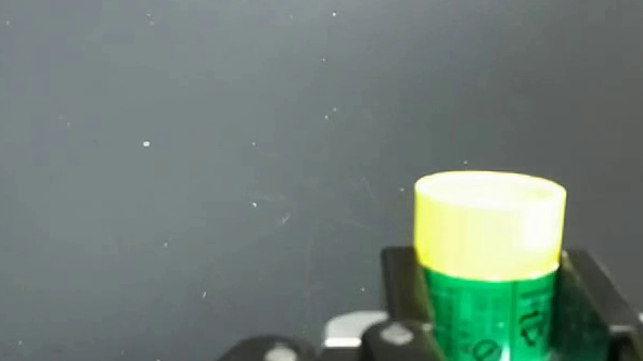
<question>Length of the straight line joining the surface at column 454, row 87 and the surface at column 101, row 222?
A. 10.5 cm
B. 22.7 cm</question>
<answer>B. 22.7 cm</answer>
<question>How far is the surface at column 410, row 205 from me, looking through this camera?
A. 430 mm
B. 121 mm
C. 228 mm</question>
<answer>A. 430 mm</answer>
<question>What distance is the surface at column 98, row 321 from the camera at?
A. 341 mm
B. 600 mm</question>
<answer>A. 341 mm</answer>
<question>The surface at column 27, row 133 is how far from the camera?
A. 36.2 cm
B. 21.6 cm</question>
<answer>A. 36.2 cm</answer>
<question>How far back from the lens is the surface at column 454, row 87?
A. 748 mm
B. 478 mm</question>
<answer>B. 478 mm</answer>
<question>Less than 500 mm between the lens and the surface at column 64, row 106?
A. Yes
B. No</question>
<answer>A. Yes</answer>
